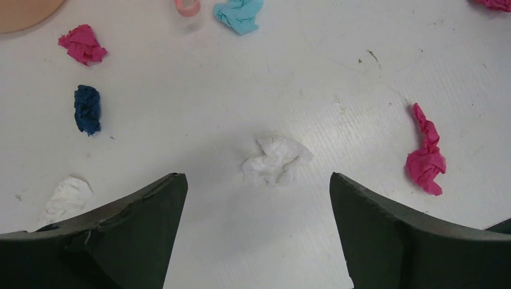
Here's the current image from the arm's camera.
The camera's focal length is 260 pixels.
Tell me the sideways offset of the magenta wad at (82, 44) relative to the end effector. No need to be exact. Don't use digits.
twenty-one centimetres left
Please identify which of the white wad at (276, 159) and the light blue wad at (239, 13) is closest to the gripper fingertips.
the white wad
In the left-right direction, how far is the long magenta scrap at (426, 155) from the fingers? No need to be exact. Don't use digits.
nineteen centimetres right
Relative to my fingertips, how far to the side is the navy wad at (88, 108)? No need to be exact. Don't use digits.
twenty centimetres left
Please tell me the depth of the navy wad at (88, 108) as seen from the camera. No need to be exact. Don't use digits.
thirty centimetres
